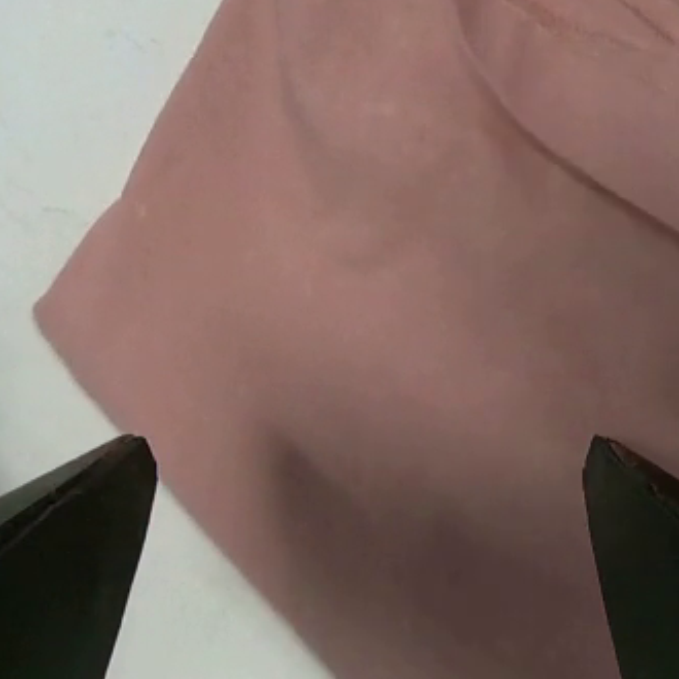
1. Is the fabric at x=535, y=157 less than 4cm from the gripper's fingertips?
no
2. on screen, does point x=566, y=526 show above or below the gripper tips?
below
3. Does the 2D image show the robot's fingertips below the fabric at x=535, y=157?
yes
